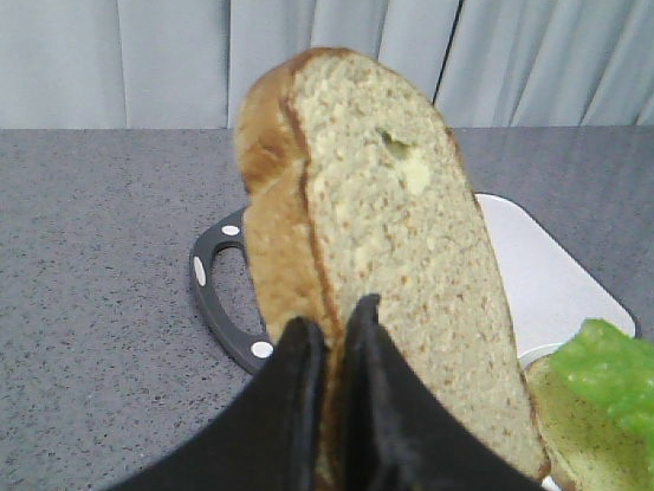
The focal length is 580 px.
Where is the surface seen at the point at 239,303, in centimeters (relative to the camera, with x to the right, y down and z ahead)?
(-6.9, 4.5, 45.8)

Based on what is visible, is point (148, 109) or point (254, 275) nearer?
point (254, 275)

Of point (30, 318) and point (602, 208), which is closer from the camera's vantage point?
point (30, 318)

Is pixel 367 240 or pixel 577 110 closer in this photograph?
pixel 367 240

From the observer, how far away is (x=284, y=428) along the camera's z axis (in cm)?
7.3

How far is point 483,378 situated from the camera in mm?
162

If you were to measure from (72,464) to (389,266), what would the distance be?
28.0 centimetres

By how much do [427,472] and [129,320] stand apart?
39.9cm

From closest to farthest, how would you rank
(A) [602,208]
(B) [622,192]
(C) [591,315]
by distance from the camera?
(C) [591,315], (A) [602,208], (B) [622,192]

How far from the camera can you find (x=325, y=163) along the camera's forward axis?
0.412 feet

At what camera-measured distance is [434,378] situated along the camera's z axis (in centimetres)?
14.2

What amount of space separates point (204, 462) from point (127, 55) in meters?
0.642

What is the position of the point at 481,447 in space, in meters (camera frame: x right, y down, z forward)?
(0.019, 0.025, 0.073)

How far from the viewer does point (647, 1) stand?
790 millimetres

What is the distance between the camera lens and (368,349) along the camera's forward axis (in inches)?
3.90

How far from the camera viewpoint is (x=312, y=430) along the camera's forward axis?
3.40 inches

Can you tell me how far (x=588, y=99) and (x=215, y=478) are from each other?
93.6 cm

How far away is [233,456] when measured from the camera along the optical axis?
66mm

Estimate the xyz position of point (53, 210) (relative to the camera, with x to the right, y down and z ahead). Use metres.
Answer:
(-0.246, -0.032, 0.533)

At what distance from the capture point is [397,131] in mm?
154

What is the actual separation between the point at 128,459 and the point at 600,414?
279mm

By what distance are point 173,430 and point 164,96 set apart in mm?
429

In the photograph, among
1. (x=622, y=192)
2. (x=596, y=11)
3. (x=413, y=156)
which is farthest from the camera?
(x=596, y=11)
